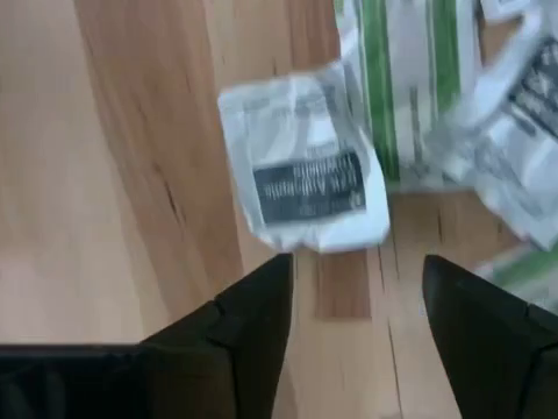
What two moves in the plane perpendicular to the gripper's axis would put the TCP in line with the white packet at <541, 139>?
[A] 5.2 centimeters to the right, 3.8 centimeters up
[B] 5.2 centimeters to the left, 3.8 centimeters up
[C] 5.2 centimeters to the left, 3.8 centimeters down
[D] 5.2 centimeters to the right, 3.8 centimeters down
A
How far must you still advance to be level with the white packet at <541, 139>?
1.4 centimeters
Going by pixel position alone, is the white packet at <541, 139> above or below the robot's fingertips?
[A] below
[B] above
B
